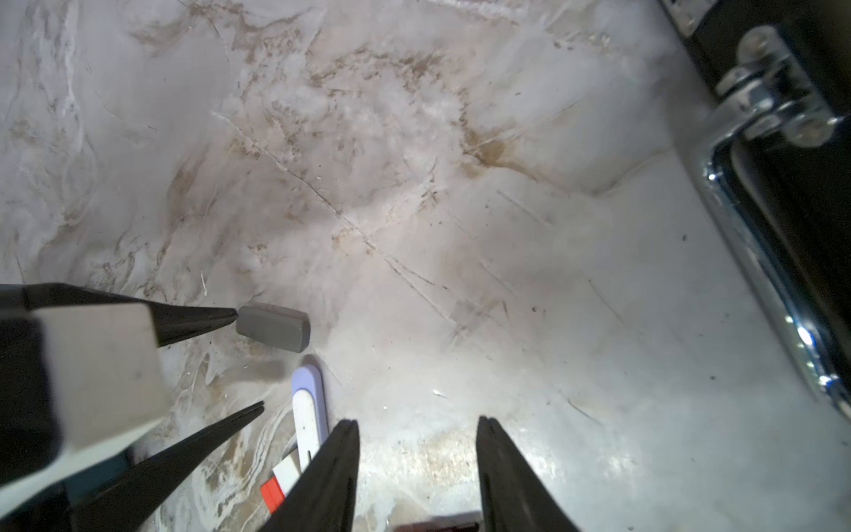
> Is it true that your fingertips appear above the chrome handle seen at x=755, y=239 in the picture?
no
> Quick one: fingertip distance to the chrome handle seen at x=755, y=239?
13.3 cm
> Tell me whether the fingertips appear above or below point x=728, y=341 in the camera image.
below
